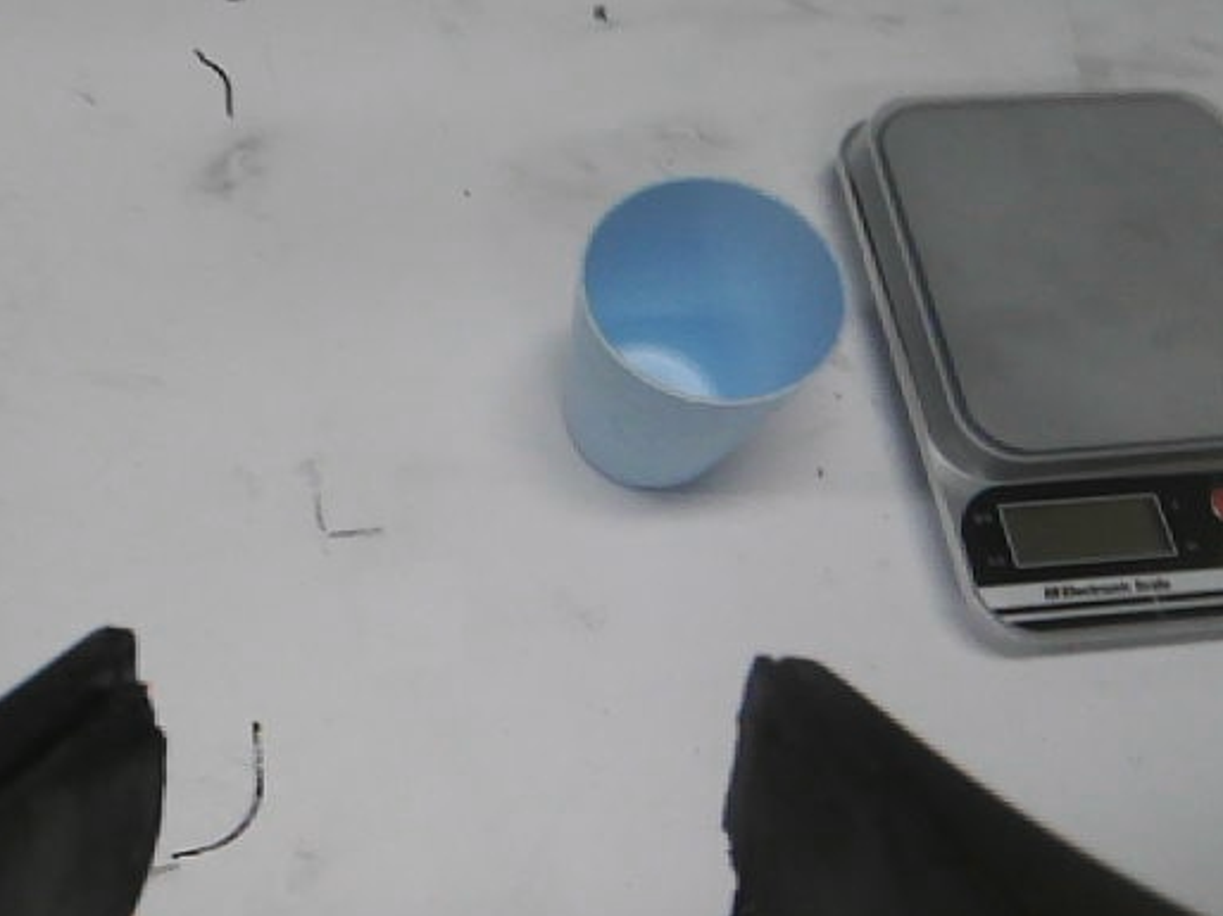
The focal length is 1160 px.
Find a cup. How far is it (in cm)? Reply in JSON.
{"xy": [705, 289], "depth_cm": 37.2}
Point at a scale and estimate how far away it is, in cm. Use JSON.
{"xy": [1045, 236], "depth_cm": 39.5}
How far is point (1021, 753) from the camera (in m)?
0.357
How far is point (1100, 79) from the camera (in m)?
0.484
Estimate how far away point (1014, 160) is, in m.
0.408
